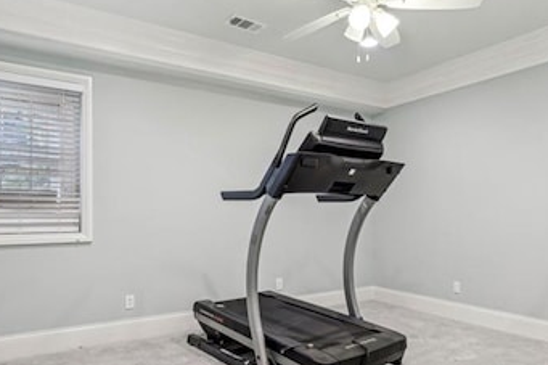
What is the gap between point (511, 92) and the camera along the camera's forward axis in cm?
376

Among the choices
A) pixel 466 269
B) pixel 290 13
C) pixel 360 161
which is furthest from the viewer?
pixel 466 269

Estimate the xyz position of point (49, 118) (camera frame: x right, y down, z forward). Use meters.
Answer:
(-1.72, -0.48, 3.57)

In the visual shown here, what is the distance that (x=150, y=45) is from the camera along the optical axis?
365 centimetres

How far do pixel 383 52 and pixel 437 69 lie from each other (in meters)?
0.72

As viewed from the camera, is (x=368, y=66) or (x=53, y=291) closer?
(x=53, y=291)

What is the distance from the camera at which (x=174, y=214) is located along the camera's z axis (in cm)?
395

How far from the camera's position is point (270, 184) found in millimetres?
2750

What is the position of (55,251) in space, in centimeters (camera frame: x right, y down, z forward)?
(-167, 55, 347)

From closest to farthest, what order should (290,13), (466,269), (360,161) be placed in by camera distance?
(360,161) < (290,13) < (466,269)

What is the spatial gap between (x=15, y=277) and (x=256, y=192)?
6.32ft

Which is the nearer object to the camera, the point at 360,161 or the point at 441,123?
the point at 360,161

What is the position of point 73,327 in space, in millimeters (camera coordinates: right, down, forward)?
(-1552, 1146, 3442)

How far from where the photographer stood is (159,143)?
12.9 ft

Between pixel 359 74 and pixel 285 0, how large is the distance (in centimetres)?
179

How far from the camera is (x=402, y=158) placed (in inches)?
189

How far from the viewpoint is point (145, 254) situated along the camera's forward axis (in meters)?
3.79

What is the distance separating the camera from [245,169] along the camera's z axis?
433cm

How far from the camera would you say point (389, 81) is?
488cm

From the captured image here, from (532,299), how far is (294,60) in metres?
3.09

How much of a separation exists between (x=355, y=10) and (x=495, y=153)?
2.18 m

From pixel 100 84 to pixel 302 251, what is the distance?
248cm

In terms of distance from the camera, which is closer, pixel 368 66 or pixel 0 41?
pixel 0 41
